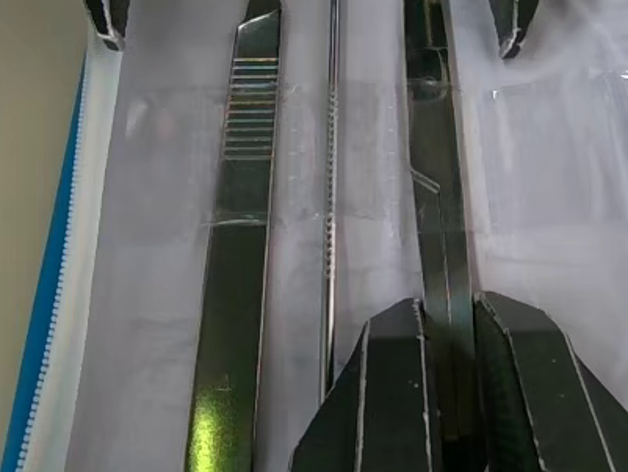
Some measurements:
<question>I want to know how far the instruments @ column 436, row 207 is from the camera.</question>
<answer>Around 11.1 cm.</answer>
